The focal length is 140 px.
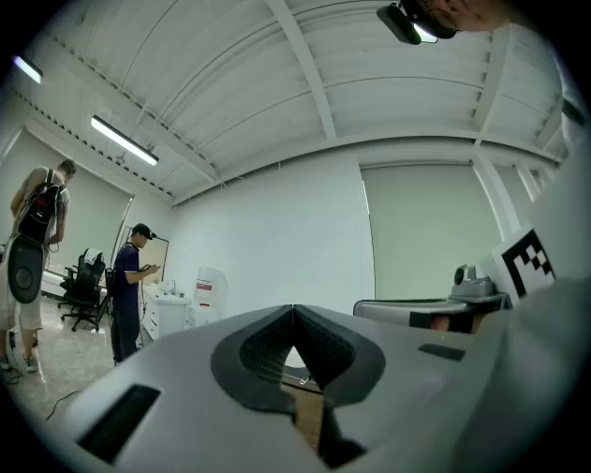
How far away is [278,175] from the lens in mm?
1764

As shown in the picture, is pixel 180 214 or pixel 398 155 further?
pixel 180 214

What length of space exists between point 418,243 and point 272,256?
1.39 meters

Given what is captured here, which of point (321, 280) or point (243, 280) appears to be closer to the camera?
point (321, 280)

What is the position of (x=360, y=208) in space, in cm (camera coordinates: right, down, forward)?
(58.1, -25.3, 119.6)

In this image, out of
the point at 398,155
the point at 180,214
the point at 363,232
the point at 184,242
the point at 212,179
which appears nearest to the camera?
the point at 363,232

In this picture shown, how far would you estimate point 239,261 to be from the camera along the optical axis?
5.099ft

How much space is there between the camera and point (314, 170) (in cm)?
155.2

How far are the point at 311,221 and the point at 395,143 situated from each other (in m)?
1.34

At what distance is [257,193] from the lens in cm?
181.4

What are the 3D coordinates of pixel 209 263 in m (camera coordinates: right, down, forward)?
(-1.204, 0.382, 1.776)

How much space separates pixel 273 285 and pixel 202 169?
2.06m

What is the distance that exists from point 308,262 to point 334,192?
2.419 feet

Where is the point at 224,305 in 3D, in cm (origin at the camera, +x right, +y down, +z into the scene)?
(-82.5, 80.9, 144.3)

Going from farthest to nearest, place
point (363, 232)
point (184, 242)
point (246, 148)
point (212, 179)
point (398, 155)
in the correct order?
point (184, 242), point (212, 179), point (246, 148), point (398, 155), point (363, 232)

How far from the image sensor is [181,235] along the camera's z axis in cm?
243.4

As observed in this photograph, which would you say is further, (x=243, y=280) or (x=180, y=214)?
(x=180, y=214)

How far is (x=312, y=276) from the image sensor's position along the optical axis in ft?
3.86

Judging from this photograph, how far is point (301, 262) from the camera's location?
1.26 m

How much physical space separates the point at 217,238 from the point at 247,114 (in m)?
1.63

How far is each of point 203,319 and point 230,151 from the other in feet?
7.20

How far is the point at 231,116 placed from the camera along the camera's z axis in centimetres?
125.1

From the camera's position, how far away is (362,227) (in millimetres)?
1134
